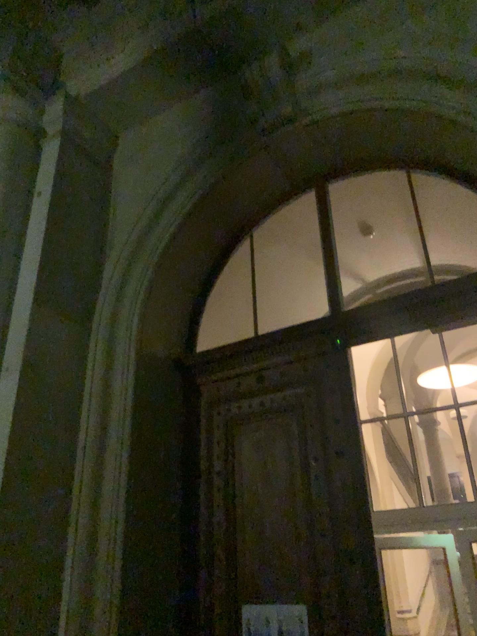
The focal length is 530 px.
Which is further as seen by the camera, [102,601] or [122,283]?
[122,283]

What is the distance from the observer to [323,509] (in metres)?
3.10

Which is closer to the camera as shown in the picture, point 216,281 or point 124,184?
point 124,184

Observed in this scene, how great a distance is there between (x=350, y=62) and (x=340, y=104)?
0.27m

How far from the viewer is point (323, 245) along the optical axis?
3.79 metres

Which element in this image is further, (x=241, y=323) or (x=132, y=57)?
(x=241, y=323)

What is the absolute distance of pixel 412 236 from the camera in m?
4.78

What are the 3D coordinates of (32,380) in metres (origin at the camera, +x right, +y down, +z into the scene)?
(-1.28, 0.43, 3.32)

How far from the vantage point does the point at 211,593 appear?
326cm

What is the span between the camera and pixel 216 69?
13.0 ft

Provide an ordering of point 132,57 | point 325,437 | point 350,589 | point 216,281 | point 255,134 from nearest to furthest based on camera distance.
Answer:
point 350,589
point 325,437
point 255,134
point 132,57
point 216,281

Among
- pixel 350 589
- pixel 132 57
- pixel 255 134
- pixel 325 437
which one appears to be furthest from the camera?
pixel 132 57

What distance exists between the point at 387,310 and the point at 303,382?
2.34 feet

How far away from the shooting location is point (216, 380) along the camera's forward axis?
3.84 meters

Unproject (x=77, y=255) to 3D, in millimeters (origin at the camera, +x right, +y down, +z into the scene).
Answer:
(-1182, -409, 3926)

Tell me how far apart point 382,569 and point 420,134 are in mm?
2511

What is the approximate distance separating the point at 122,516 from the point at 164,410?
0.83m

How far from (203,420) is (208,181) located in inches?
68.0

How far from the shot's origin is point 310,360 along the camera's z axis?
3.49 m

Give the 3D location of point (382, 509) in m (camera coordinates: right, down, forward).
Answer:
(0.79, 1.08, 2.91)

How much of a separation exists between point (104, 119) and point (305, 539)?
3.48 meters

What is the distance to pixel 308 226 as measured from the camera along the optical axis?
471 cm

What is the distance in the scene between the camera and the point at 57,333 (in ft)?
11.8
